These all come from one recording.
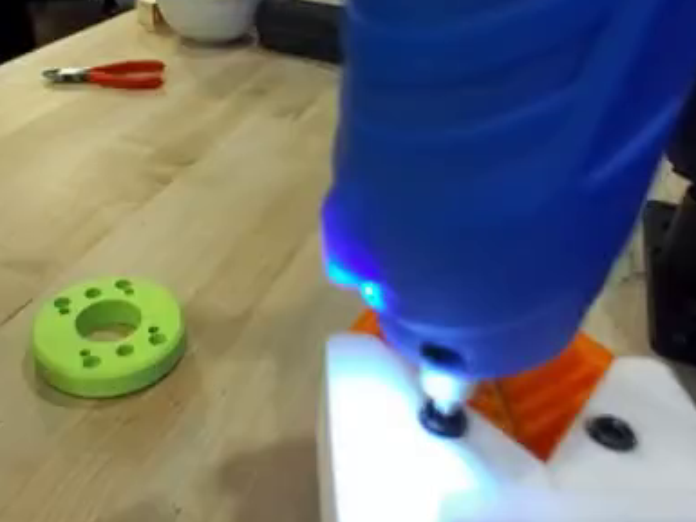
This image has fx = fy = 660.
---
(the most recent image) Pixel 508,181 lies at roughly 7.7 cm from the camera.
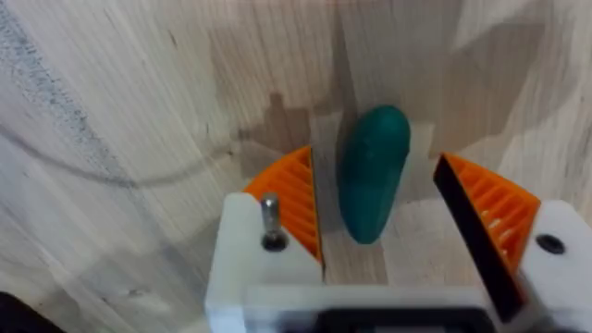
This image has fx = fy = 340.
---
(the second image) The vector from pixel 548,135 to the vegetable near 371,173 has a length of 11.1 cm.
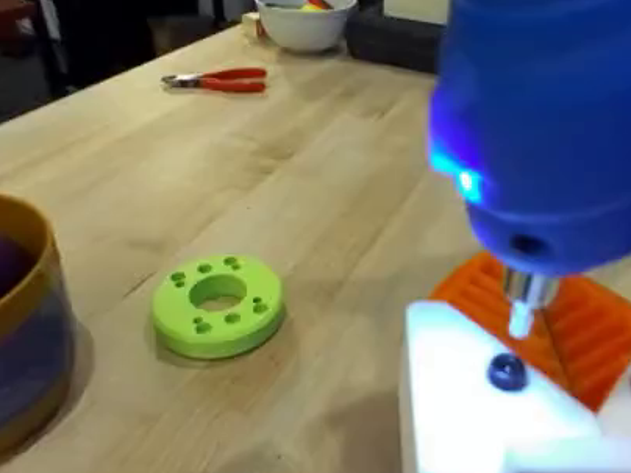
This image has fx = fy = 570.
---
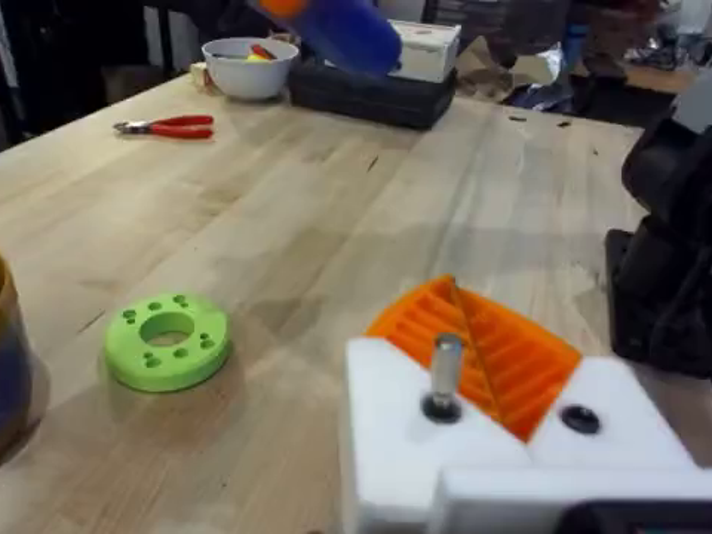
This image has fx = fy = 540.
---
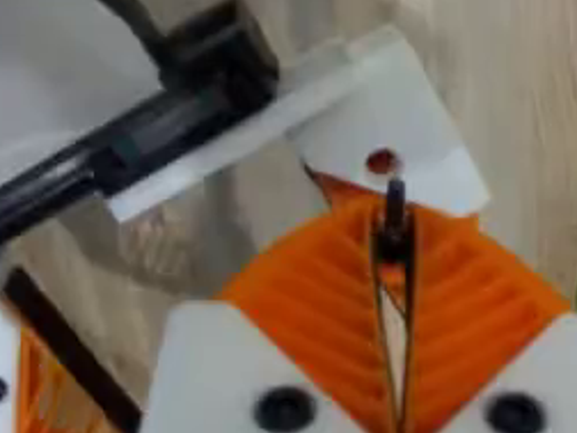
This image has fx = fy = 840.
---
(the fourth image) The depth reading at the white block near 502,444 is 10.5 cm.
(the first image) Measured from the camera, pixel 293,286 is 45.3 cm away.
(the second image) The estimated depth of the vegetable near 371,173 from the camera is 18.0 cm.
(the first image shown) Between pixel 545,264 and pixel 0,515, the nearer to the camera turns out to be pixel 545,264.
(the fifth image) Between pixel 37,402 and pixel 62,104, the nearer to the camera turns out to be pixel 62,104.
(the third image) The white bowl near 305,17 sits 81.3 cm from the camera.
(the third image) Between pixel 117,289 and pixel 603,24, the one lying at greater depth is pixel 117,289.
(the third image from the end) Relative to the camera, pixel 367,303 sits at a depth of 41.4 cm.
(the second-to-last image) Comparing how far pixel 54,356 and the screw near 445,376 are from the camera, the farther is pixel 54,356.
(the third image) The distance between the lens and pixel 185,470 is 31.3 cm.
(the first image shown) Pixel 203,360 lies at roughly 38.8 cm from the camera.
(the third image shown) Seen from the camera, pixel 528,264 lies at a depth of 9.7 cm.
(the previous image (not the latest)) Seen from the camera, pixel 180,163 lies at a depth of 65.2 cm.
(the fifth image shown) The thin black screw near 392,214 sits 18.5 cm from the camera.
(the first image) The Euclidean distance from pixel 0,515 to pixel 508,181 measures 31.0 cm.
